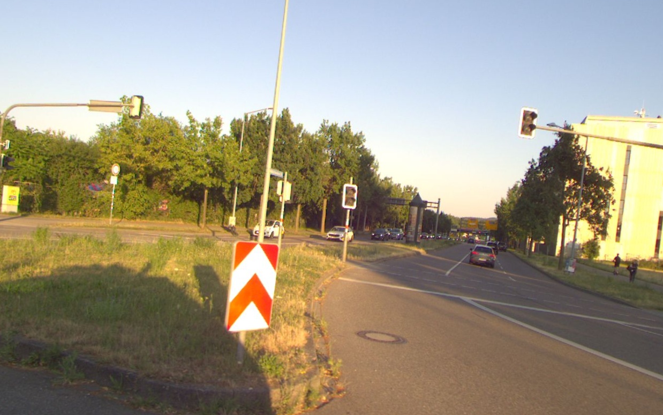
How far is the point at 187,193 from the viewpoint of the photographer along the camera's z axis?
4646 cm

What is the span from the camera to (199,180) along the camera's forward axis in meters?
37.6

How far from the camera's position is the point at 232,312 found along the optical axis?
7.05 metres

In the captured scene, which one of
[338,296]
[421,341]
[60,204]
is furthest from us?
[60,204]

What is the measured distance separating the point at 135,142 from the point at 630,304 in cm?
3163

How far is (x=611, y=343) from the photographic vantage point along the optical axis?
10070 mm

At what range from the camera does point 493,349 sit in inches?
309

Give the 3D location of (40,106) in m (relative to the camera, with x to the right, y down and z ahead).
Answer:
(-13.16, -4.39, 24.34)

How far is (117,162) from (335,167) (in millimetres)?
34931

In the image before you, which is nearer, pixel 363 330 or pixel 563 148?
pixel 363 330

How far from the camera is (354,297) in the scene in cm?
1213

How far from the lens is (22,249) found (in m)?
10.7

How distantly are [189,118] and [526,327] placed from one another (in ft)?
105

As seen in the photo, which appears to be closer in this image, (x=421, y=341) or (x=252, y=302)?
(x=252, y=302)

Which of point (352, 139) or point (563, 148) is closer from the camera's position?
point (563, 148)

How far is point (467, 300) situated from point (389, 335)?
7150 mm

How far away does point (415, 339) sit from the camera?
799 cm

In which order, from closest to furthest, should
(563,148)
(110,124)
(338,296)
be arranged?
(338,296), (110,124), (563,148)

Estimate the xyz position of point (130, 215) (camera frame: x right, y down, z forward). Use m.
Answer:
(-14.29, 0.57, 37.70)

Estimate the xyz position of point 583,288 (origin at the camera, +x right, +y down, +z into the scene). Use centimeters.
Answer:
(1263, 392, 2622)

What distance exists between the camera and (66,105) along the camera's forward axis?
24.0 m

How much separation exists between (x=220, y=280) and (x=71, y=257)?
11.4ft

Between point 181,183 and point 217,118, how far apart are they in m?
5.36
